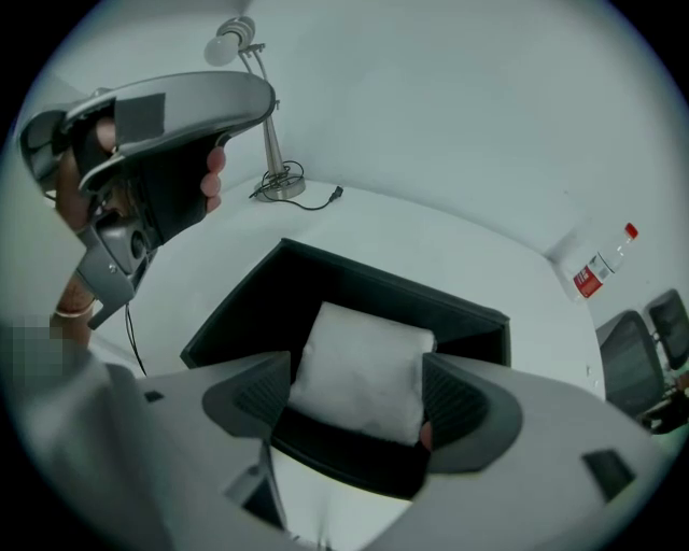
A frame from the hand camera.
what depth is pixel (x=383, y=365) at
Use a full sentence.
The range from the camera to pixel (x=383, y=365) is 0.101 m.
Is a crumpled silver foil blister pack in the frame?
no
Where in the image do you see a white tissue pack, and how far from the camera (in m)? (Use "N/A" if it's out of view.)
(x=360, y=361), 0.104 m
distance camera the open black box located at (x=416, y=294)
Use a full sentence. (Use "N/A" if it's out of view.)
The open black box located at (x=416, y=294) is at a depth of 0.110 m.
